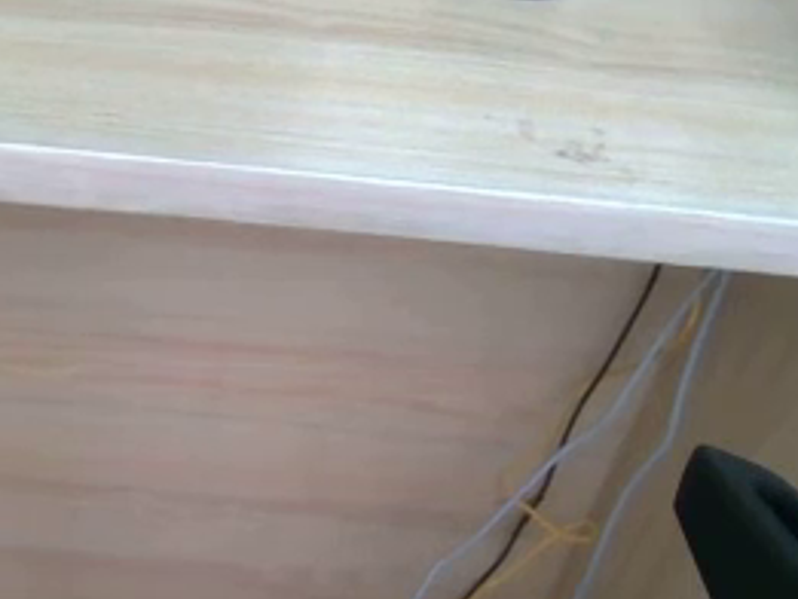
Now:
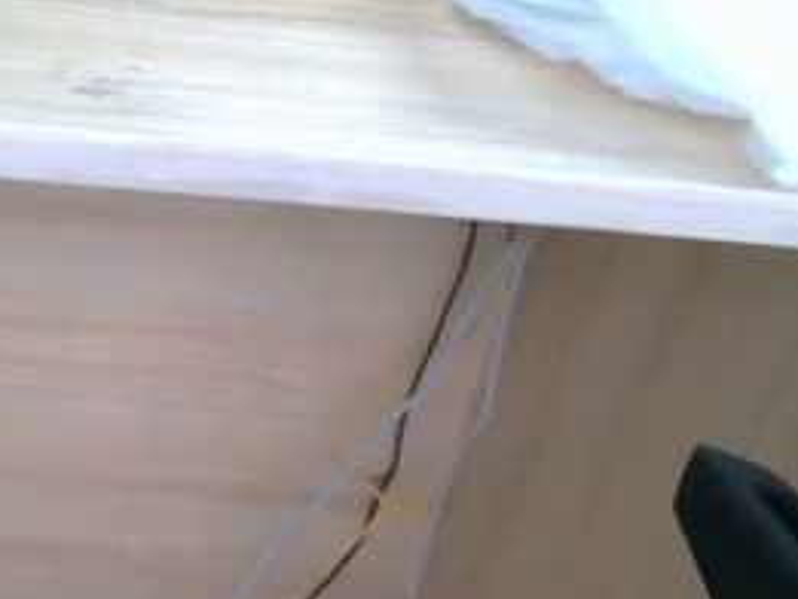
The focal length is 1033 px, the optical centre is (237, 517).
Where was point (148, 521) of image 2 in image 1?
[286, 542]
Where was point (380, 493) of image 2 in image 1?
[538, 516]
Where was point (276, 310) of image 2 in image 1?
[447, 335]
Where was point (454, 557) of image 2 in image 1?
[609, 583]
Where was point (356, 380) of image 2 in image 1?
[518, 405]
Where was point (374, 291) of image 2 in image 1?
[549, 317]
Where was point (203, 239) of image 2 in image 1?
[383, 265]
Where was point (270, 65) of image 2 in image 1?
[726, 130]
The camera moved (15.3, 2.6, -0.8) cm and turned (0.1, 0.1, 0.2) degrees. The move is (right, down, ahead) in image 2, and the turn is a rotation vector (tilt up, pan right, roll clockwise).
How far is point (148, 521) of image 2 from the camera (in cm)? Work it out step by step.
Match in image 1: (286, 542)
Lens distortion: small
Without the rotation = (286, 542) rotated by (-0.1, -0.1, -0.2) degrees = (284, 544)
Parallax in x = 284 - 148 = 136 px
Pixels from centre = 284 - 237 = 47 px
Depth = (focal length · move right - pixels from centre · move ahead) / parallax = (1033 · 15.3 - 47 · (-0.8)) / 136 = (15804.9 - (-37.6)) / 136 = 15842.5 / 136 = 116.5 cm
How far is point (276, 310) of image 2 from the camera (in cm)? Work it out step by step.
Match in image 1: (447, 335)
Lens distortion: small
Without the rotation = (447, 335) rotated by (-0.1, -0.1, -0.2) degrees = (444, 336)
Parallax in x = 444 - 276 = 168 px
Pixels from centre = 444 - 237 = 207 px
Depth = (focal length · move right - pixels from centre · move ahead) / parallax = (1033 · 15.3 - 207 · (-0.8)) / 168 = (15804.9 - (-165.6)) / 168 = 15970.5 / 168 = 95.1 cm
